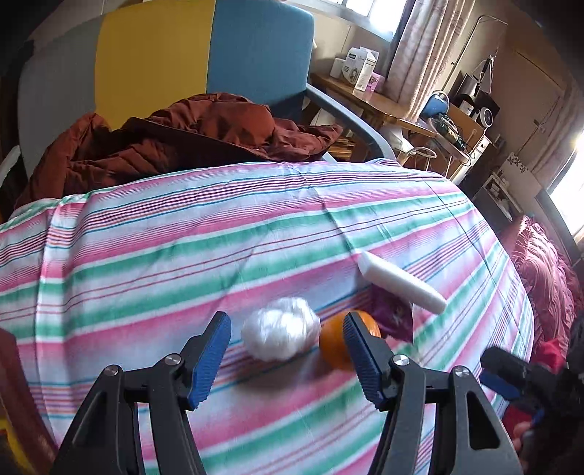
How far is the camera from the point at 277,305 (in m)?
0.17

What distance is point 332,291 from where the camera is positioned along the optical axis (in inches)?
8.39

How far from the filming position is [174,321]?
15.8cm

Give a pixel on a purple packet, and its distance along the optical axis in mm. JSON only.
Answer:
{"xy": [392, 314], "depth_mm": 181}

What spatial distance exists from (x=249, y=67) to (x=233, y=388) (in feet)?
2.70

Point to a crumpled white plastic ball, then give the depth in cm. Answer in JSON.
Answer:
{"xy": [279, 331], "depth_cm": 13.9}

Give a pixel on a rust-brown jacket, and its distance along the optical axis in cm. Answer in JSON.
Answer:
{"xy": [175, 139], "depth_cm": 29.3}

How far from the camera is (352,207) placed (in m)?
0.29

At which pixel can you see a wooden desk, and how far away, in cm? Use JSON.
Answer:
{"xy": [369, 99], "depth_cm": 75.2}

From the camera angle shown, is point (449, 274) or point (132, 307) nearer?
point (132, 307)

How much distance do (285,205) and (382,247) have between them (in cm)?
13.3

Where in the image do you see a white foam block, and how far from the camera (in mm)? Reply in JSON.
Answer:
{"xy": [400, 281], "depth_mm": 184}

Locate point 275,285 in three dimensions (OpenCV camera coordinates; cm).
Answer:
(-1.0, 2.7, 20.2)

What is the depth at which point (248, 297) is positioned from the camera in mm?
188

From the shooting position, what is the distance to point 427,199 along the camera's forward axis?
1.262 ft

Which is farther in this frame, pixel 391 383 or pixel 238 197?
pixel 238 197

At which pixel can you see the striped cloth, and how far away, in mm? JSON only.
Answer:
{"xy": [219, 234], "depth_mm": 217}

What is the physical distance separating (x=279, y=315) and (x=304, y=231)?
0.12 m

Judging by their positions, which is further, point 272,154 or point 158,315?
point 272,154

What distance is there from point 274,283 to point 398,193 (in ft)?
0.96

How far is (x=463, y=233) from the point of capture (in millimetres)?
362

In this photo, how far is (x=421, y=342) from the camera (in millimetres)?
202

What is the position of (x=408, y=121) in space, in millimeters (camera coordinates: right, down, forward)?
(514, -565, 722)
